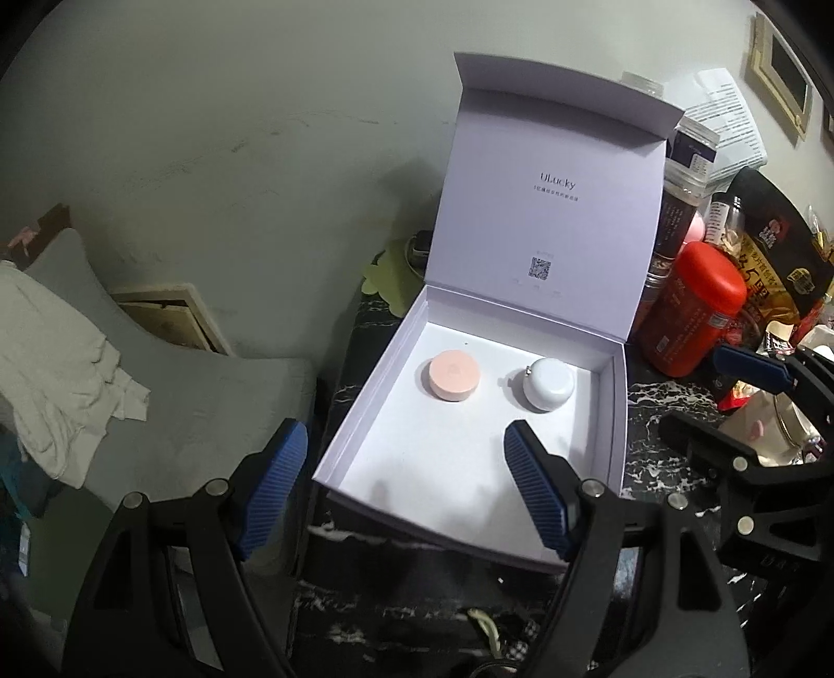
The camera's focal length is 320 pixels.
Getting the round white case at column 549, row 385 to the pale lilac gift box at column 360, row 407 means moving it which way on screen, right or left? left
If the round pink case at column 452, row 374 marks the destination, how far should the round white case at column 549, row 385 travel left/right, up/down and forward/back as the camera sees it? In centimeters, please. left 8.9cm; up 0.9cm; forward 2.7cm
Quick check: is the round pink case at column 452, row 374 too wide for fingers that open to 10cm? no
